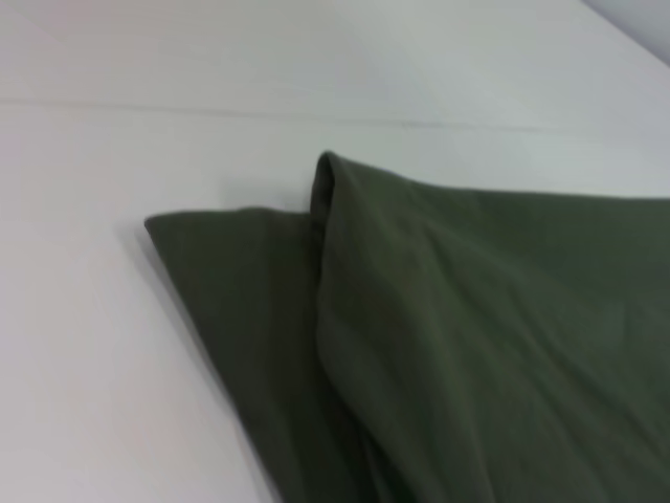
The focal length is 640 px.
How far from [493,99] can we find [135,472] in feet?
1.587

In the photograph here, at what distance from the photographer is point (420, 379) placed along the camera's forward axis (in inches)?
10.50

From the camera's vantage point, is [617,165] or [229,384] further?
[617,165]

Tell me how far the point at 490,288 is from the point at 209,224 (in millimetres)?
159

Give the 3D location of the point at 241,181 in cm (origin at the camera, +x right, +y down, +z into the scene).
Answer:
(-4.8, -4.1, 35.4)

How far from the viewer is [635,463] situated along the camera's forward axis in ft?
0.958

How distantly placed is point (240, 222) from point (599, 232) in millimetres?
267

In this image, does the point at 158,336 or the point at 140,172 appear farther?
the point at 140,172

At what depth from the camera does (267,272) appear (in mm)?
302

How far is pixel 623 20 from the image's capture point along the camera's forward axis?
3.341 ft

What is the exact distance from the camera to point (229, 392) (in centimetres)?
24.8

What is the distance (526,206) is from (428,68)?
0.668 feet

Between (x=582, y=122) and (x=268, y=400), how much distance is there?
0.501 m

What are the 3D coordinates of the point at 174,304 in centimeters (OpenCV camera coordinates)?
(-6.6, 2.1, 27.3)

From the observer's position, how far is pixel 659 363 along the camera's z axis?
0.360 meters

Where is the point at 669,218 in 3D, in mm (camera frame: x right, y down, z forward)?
(267, -30, 504)

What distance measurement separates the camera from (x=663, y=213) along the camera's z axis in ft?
1.674

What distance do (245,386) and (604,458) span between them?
0.164 meters

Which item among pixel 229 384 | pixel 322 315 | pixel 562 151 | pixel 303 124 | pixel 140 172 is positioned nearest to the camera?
pixel 229 384

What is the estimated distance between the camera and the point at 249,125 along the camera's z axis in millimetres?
403

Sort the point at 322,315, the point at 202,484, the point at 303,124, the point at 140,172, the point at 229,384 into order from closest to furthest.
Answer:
the point at 202,484
the point at 229,384
the point at 322,315
the point at 140,172
the point at 303,124

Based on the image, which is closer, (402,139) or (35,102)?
(35,102)

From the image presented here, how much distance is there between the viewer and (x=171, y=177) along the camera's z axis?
33.6 cm
